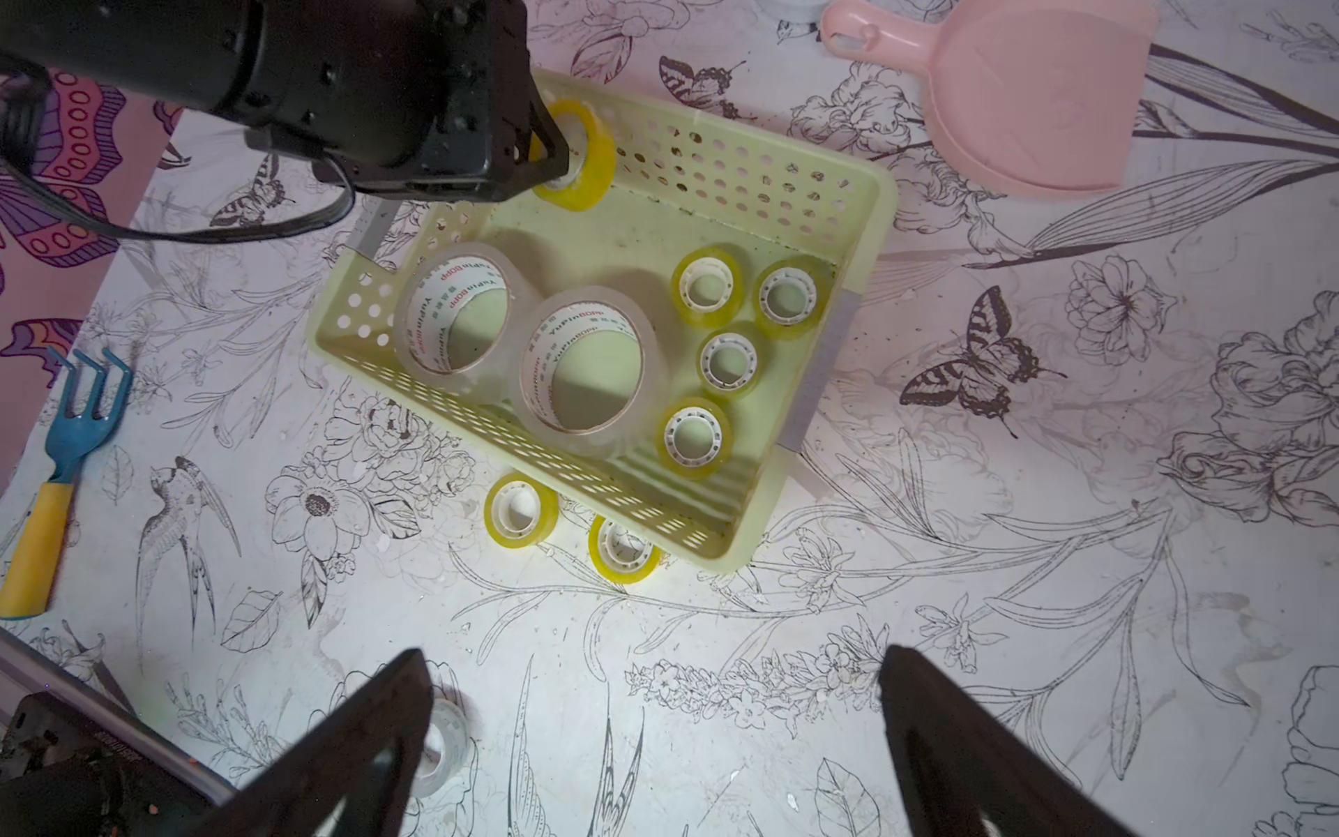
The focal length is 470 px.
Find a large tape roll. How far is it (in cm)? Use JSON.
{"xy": [467, 300], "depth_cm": 36.7}
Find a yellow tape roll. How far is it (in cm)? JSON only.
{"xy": [523, 503], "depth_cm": 33.2}
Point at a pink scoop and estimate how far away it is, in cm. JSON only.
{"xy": [1029, 71], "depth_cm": 31.4}
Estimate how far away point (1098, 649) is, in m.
0.254
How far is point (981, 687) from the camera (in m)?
0.260
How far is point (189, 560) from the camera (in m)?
0.375
